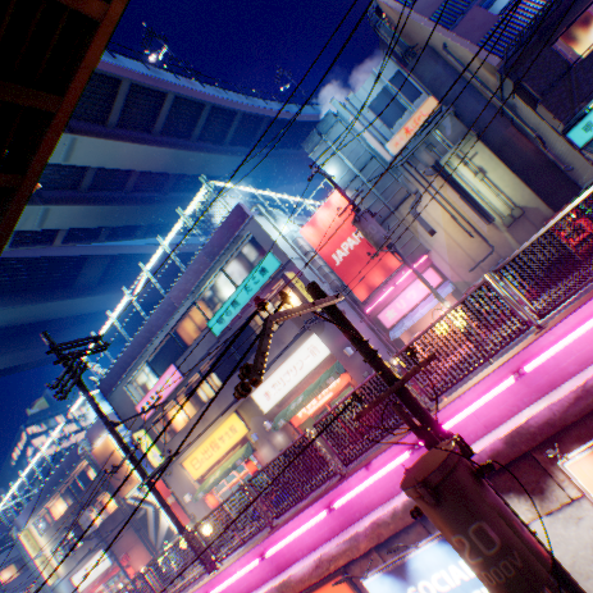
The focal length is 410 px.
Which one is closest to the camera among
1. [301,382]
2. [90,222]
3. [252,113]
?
[301,382]

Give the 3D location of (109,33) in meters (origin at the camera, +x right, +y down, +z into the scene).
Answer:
(-3.05, -4.35, 7.18)

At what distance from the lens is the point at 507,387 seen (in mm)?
6609

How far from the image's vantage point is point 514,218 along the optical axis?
1682 centimetres

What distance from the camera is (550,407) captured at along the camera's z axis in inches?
231

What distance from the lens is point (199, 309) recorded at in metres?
23.5

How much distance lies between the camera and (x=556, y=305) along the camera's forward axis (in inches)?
258

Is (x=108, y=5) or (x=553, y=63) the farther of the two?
(x=553, y=63)

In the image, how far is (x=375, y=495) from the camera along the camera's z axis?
26.3 feet

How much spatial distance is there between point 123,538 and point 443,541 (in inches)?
1386

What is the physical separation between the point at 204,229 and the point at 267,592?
39860 millimetres

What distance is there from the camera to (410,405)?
221 inches

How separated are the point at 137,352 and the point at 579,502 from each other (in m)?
24.4

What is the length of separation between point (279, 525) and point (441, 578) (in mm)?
4044

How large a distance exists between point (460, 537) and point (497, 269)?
14.5ft

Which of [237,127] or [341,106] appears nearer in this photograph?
[341,106]

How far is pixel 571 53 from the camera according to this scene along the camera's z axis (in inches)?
564

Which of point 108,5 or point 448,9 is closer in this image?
point 108,5

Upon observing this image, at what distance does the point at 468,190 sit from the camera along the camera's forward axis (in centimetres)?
1769

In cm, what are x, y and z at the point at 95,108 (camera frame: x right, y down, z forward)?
(-1205, -1143, 2637)

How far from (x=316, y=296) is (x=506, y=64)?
44.5 feet

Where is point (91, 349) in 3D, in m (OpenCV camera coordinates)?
(-6.83, 1.78, 14.53)

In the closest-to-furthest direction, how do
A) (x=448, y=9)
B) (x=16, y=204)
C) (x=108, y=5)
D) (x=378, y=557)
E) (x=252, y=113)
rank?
(x=108, y=5)
(x=378, y=557)
(x=16, y=204)
(x=448, y=9)
(x=252, y=113)
